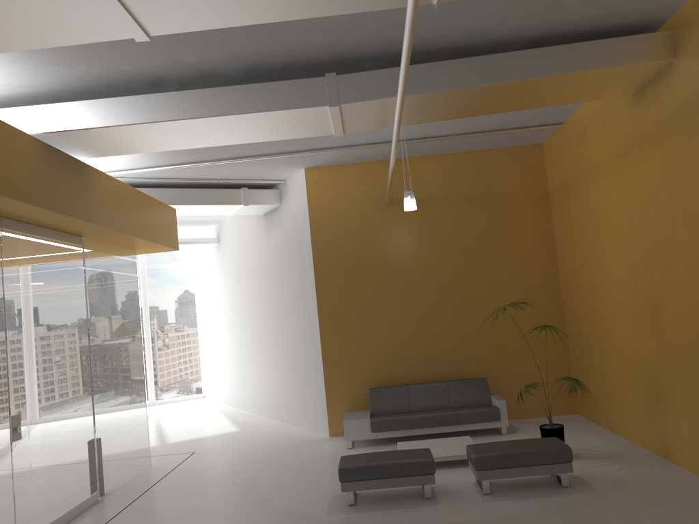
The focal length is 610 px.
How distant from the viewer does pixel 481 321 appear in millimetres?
9976

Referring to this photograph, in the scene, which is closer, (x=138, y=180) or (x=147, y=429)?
(x=147, y=429)

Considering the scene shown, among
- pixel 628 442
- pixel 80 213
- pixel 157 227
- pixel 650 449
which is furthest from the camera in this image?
pixel 157 227

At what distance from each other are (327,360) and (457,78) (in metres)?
5.58

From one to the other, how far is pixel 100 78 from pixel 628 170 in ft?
19.2

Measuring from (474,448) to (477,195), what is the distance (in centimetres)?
486

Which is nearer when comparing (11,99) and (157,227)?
(11,99)

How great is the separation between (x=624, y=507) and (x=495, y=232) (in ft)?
17.5

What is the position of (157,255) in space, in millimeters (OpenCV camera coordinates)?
(-5356, -181, 16872)

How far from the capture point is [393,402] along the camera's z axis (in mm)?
9480

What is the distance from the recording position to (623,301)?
24.8 feet

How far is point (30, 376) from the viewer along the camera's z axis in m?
6.26

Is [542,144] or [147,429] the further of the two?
[542,144]

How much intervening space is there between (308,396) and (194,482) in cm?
306

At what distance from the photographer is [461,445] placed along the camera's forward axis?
784 centimetres

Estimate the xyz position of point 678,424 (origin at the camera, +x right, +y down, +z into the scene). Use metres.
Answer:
(3.51, 1.74, 6.46)

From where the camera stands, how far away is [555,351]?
9893 mm

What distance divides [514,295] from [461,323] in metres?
0.98

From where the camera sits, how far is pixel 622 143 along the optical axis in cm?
713

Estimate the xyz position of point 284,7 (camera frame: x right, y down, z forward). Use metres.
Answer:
(-0.44, -1.73, 4.12)

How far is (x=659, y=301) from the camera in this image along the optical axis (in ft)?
21.7

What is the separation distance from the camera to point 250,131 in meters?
6.46

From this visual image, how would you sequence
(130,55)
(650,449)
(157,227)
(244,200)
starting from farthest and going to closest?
(244,200), (157,227), (650,449), (130,55)
